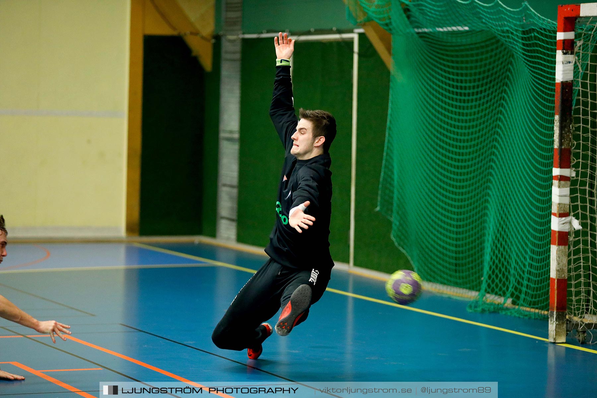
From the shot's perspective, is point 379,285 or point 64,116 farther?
point 64,116

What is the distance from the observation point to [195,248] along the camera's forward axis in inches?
1138

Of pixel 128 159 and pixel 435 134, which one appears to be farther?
pixel 128 159

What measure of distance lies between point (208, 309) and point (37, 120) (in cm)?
1163

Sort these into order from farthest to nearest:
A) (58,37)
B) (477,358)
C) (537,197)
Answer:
(58,37)
(537,197)
(477,358)

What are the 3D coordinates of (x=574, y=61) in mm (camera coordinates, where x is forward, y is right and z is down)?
(16045, 2794, -1391)

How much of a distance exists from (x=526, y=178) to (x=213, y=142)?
12.8 metres

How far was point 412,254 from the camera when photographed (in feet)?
71.3

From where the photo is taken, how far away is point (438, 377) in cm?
1323

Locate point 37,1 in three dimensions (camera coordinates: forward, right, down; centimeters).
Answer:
(2874, -473, -358)

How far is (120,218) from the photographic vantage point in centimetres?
3035

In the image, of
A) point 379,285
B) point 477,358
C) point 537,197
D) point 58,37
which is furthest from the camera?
point 58,37

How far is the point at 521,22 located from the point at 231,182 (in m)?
12.1

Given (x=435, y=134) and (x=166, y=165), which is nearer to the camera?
(x=435, y=134)

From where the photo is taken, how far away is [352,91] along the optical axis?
24596 millimetres

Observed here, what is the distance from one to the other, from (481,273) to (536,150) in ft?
7.75

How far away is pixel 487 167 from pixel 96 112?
11602mm

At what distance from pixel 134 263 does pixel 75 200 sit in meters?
5.21

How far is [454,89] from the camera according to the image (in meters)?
20.8

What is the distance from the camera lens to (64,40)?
29.2 m

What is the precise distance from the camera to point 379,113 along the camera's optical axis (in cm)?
2346

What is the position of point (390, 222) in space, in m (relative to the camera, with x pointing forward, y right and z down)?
(23.09, 1.34, 0.34)

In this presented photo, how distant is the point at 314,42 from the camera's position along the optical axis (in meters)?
26.0
